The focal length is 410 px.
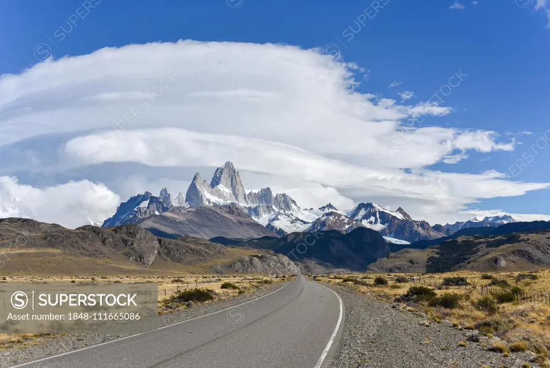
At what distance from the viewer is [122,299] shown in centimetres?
3619

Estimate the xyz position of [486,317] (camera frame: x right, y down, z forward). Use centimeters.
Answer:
(1127, 709, 2178)

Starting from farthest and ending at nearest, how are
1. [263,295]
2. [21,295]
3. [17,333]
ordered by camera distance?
[263,295]
[21,295]
[17,333]

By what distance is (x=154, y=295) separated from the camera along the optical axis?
129 feet

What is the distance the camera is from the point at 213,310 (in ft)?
85.1

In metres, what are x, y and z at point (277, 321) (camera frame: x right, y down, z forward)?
(0.12, 6.80, 20.25)

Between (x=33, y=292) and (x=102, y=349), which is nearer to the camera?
(x=102, y=349)

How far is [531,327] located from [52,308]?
2713 centimetres

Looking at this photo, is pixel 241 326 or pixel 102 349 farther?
pixel 241 326

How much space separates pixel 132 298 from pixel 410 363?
1144 inches

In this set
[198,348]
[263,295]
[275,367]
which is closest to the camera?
[275,367]

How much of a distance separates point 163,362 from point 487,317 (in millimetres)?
17729

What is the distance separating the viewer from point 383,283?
61938 millimetres

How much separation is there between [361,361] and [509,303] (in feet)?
58.9

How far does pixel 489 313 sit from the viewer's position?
2280 cm

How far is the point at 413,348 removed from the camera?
1420cm

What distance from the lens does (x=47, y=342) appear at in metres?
15.7

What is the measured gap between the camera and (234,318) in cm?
2147

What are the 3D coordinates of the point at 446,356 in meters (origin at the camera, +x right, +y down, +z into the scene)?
(5.41, 5.46, 12.91)

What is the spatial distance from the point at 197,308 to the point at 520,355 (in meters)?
20.5

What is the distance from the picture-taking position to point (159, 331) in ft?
56.0

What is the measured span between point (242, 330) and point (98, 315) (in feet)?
36.9

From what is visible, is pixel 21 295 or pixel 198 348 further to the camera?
pixel 21 295
